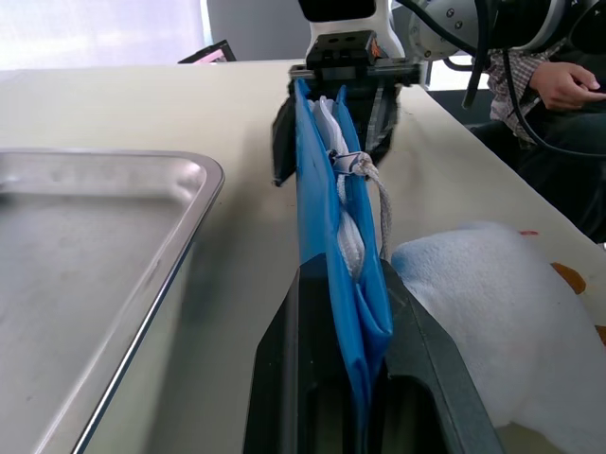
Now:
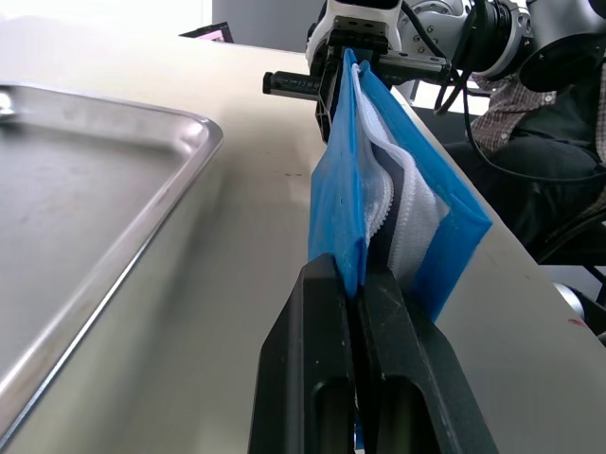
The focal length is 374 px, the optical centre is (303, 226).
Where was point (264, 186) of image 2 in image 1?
[280, 227]
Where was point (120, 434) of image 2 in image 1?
out of view
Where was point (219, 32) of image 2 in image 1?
[219, 52]
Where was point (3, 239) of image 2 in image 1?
out of view
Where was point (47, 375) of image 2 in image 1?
out of view
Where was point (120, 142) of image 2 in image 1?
[115, 196]
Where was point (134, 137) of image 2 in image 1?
[130, 189]
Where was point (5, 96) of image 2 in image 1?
out of view
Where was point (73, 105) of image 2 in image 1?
[59, 164]
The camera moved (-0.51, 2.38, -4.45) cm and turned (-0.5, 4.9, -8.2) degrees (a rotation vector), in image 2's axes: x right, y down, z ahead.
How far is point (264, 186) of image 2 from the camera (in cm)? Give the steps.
Same point in image 1: (280, 227)
Lens distortion: small
Corrected for the turn = (280, 227) rotated by (0.5, -4.9, 8.2) degrees = (248, 218)
Shift in y = 218 − 186 = 32 px
Pixels from centre = 218 − 226 = -8 px
Depth = (focal length × move down − pixels from centre × move ahead) ÷ shift = (374 × 2.38 − (-8) × (-4.45)) ÷ 32 = (890.12 − 35.6) ÷ 32 = 854.52 ÷ 32 = 26.7 cm
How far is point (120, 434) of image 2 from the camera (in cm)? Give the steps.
Same point in image 1: out of view, so can't triangulate
Estimated depth ≈ 12.5 cm
